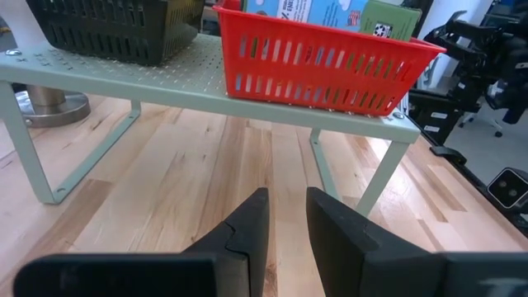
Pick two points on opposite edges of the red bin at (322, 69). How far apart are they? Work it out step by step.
Actual size ≈ 13.8 cm
Opposite edges: (222, 44), (423, 71)
Size in the image = √((423 - 222)² + (71 - 44)²) = 203 px
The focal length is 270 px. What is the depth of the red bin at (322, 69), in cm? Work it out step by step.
Depth = focal length · actual size / size in the image = 270 · 13.8 / 203 = 18.4 cm
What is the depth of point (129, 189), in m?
0.288
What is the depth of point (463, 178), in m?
0.432
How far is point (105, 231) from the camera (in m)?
0.239
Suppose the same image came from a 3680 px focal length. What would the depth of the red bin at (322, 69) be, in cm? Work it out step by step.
Depth = focal length · actual size / size in the image = 3680 · 13.8 / 203 = 250.2 cm
